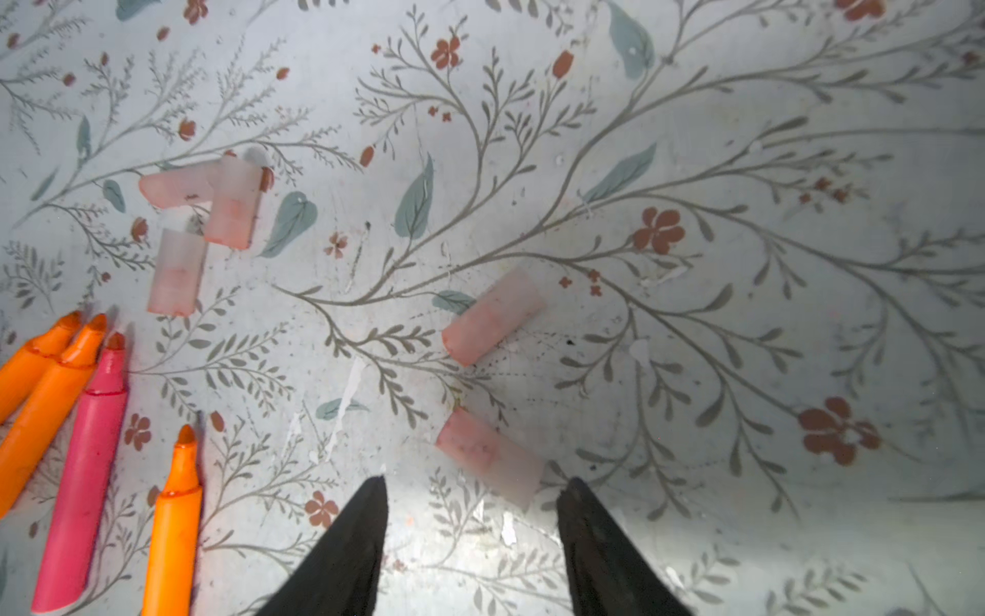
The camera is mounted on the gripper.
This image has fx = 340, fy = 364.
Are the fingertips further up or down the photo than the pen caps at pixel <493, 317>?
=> down
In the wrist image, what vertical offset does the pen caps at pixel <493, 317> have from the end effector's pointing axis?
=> 2.6 cm up
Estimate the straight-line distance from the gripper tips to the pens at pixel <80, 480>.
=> 19.1 cm
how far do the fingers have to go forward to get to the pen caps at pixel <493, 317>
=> 4.7 cm
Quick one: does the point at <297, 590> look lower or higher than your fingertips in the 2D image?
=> lower
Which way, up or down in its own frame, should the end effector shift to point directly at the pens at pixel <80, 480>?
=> down
